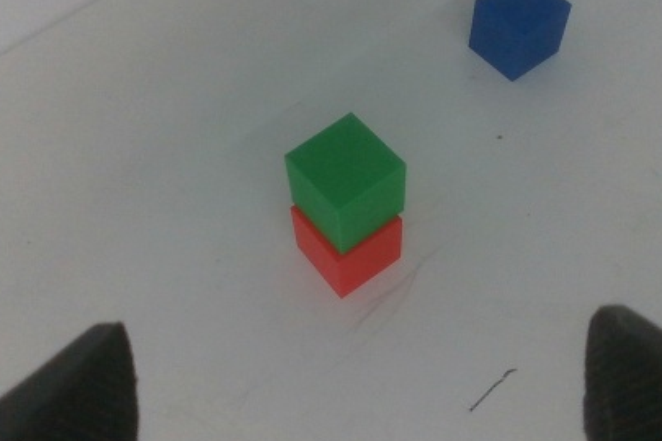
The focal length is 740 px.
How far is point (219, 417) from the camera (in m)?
0.45
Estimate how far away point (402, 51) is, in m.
0.61
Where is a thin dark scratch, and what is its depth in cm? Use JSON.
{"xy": [510, 371], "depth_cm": 45.1}
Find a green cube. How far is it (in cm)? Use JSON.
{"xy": [347, 173], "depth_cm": 40.2}
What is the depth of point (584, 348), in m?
0.46
